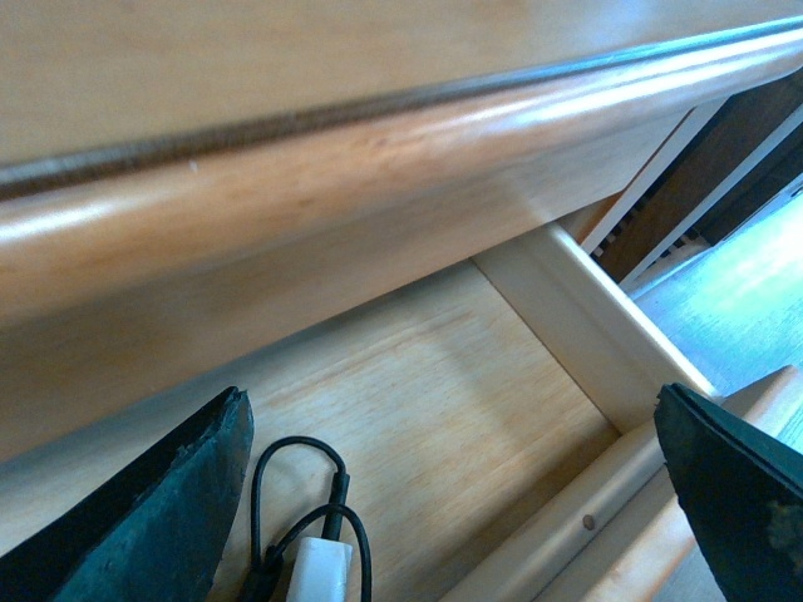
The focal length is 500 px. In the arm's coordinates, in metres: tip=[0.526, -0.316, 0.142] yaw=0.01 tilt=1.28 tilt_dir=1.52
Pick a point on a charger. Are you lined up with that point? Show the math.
Charger: at (316, 571)
Spot straight below the gripper: (342, 583)
Offset right in the image ~ -0.011 m
Offset up in the image ~ 0.004 m
Image right, in the arm's axes = (cos(yaw), sin(yaw)) = (cos(0.01), sin(0.01)) = (1.000, 0.010)
Image up, in the arm's axes = (-sin(yaw), cos(yaw)) = (-0.010, 1.000)
Move = offset right * image right + offset up * image up = -0.011 * (1.000, 0.010) + 0.004 * (-0.010, 1.000) = (-0.011, 0.004) m
Target = tip + move = (0.526, -0.316) + (-0.011, 0.004) = (0.515, -0.312) m
Distance to move = sqrt((-0.011)**2 + 0.004**2) = 0.012 m
Lined up (within 0.02 m)? 0.012 < 0.02, so yes
